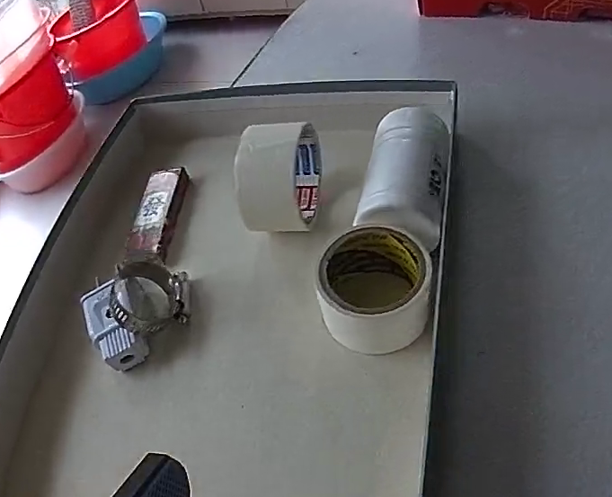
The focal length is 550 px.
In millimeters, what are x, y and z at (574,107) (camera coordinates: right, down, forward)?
(162, -92, 307)

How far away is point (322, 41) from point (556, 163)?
0.693 ft

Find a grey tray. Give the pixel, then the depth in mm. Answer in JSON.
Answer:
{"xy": [422, 408], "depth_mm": 210}

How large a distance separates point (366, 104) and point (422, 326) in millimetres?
143

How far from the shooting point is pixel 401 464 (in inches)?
7.82

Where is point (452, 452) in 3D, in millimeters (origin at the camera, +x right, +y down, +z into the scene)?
(55, 80, 199)

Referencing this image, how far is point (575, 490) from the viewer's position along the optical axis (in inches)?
6.96

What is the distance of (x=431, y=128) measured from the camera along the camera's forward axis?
0.843 ft

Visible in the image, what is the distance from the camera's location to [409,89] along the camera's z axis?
0.967 ft

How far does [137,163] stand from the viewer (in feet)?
1.142

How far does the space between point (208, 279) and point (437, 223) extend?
0.384 feet

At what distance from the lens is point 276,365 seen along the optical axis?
0.776 ft

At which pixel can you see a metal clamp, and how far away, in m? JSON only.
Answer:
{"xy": [133, 309], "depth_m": 0.252}

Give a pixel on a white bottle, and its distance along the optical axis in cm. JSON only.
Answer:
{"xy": [399, 172], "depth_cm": 23.9}

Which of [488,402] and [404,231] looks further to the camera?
[404,231]

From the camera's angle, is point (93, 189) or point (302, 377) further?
point (93, 189)

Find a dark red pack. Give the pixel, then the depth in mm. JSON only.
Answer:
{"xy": [160, 210], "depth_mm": 300}

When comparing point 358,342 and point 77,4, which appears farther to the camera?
point 77,4

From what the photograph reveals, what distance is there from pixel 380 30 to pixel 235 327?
0.269m

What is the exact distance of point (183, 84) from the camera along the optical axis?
4.758 ft

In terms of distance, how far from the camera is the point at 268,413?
0.223 m
